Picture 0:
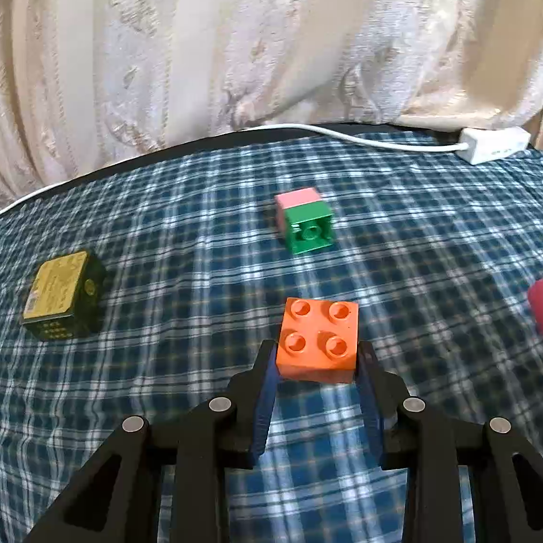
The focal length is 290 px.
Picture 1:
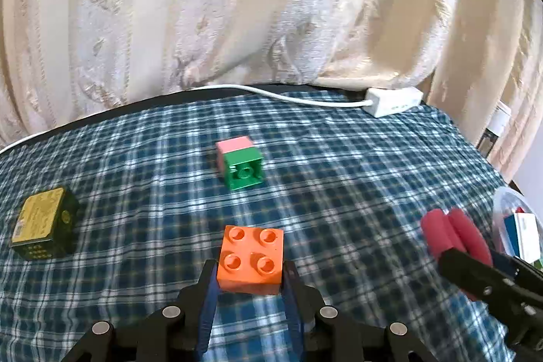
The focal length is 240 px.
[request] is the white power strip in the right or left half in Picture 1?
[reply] Right
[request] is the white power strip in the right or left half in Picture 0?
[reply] Right
